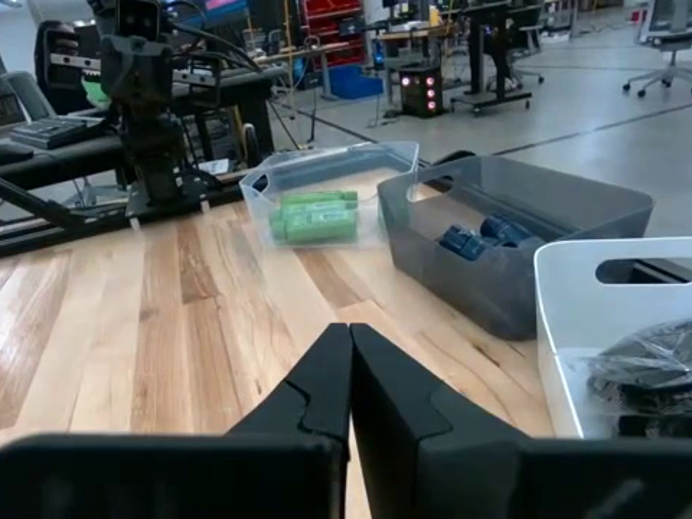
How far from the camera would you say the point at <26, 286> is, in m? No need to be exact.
About 0.53 m
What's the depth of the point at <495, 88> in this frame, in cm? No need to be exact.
About 422 cm
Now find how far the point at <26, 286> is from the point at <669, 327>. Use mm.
About 620 mm
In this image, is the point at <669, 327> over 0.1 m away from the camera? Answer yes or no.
Yes
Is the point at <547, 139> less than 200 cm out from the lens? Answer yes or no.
No
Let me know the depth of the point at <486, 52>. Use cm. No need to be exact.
About 396 cm
